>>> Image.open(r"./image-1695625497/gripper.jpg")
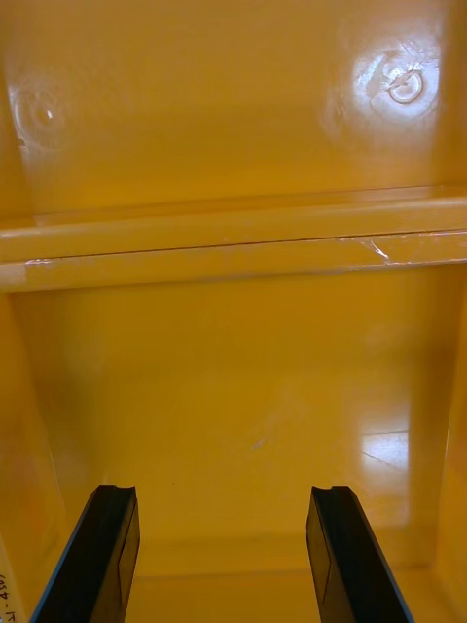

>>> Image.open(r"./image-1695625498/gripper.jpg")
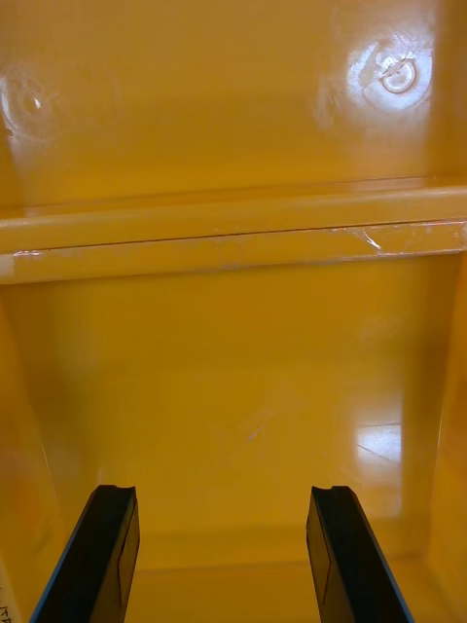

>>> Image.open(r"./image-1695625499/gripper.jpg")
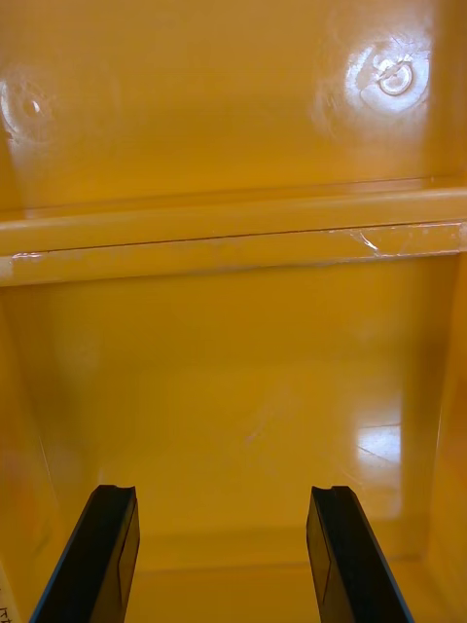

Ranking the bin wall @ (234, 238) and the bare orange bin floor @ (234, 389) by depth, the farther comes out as the bare orange bin floor.
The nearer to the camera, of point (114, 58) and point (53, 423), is point (114, 58).
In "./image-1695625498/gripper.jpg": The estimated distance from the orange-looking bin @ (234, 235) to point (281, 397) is 0.143 m.
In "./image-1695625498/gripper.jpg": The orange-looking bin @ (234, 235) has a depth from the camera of 0.179 m.
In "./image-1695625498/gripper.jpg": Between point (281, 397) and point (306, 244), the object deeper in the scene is point (281, 397).
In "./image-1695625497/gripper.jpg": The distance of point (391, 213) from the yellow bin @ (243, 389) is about 0.154 m.
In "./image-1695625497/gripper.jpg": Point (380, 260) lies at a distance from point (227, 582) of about 0.298 m.
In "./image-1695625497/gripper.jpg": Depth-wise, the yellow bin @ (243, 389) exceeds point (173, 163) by 0.044 m.
